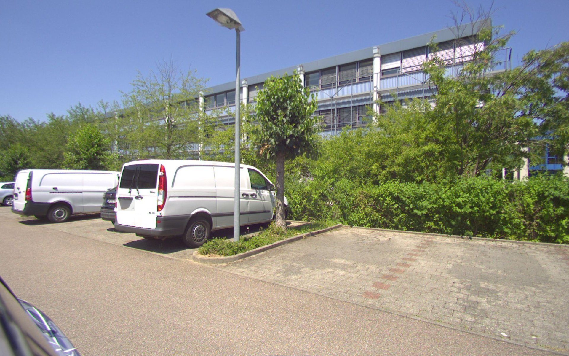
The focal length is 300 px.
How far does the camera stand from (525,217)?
268 inches

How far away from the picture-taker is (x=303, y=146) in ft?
24.0

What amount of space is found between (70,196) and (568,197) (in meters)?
14.5

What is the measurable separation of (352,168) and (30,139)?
102ft

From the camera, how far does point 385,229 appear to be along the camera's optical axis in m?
10.2

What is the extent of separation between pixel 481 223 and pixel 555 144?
149 inches

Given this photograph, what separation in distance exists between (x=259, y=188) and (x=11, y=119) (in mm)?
36004

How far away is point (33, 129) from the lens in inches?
1295

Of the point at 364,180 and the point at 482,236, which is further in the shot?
the point at 364,180

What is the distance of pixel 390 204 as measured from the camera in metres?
8.35

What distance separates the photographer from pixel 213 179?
6.85 metres

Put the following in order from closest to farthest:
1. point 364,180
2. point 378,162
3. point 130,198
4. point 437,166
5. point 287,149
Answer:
point 130,198, point 287,149, point 437,166, point 378,162, point 364,180

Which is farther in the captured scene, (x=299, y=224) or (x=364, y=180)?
(x=364, y=180)

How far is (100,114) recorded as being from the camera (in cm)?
2987

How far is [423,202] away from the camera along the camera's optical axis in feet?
25.4

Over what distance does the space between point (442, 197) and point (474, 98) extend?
2476mm

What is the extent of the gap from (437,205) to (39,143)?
37.5m

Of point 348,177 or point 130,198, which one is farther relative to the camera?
point 348,177

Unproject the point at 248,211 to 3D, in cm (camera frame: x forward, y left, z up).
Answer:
(765, 82, -86)

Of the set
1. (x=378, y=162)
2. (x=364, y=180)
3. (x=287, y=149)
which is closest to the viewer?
(x=287, y=149)

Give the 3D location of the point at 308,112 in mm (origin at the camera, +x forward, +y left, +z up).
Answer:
(6604, -627, 1406)

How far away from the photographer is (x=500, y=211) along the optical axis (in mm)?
6888

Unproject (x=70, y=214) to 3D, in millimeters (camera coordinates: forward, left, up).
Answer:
(10881, 7714, -1345)
